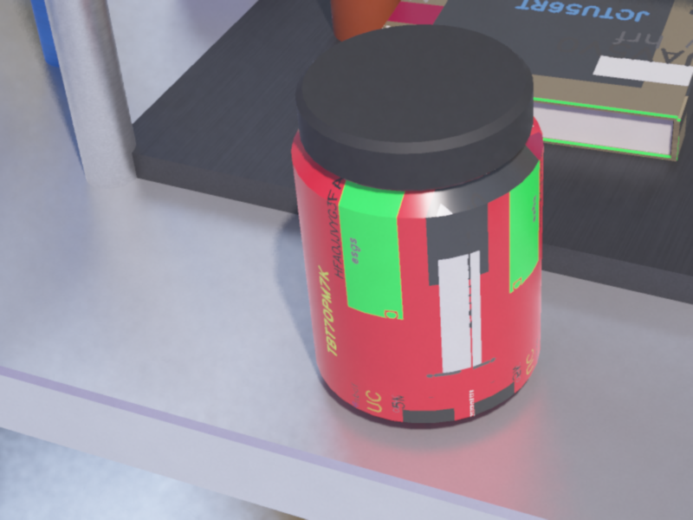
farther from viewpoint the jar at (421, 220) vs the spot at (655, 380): the spot at (655, 380)
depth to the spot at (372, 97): 37 centimetres
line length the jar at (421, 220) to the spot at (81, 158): 20 centimetres
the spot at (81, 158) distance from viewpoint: 52 centimetres
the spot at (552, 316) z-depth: 44 centimetres
